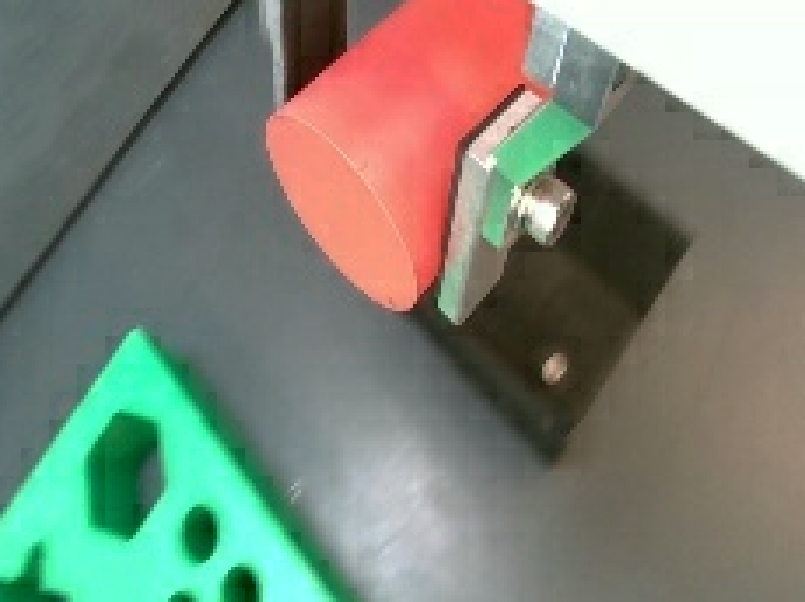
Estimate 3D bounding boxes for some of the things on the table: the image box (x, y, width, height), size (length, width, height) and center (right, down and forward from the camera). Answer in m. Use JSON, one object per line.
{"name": "black metal plate", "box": [416, 154, 274, 301], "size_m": [0.110, 0.077, 0.068], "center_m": [0.076, -0.002, 0.282]}

